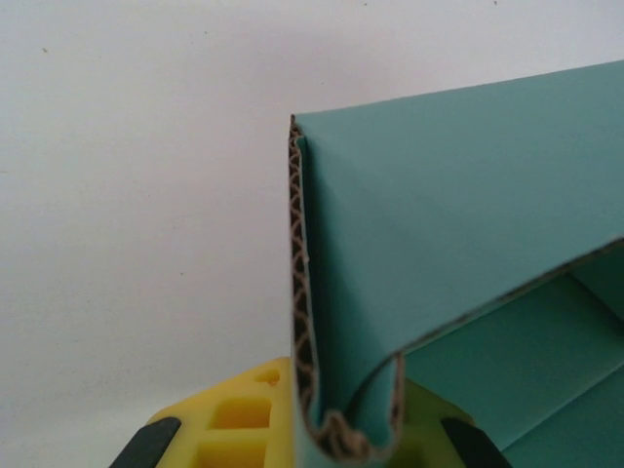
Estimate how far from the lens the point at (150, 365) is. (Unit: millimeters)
The depth is 149mm.
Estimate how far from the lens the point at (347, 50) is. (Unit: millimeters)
The depth is 245mm.
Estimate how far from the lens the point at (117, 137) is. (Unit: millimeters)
The depth is 178mm.
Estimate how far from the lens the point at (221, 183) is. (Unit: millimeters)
The depth is 185mm.
